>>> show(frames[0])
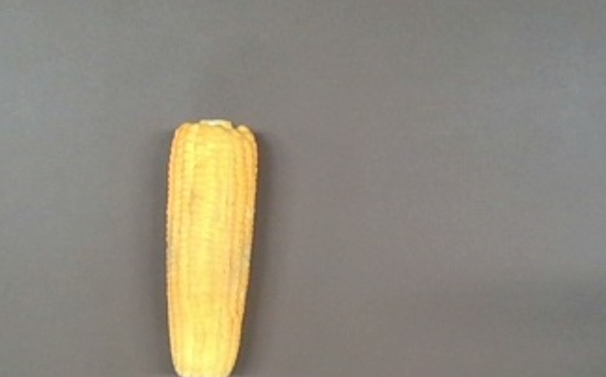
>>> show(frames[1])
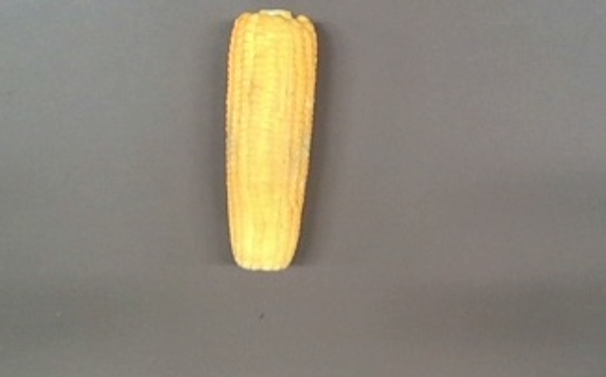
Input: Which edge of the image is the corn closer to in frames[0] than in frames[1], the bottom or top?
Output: bottom
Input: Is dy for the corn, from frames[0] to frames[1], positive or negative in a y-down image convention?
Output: negative
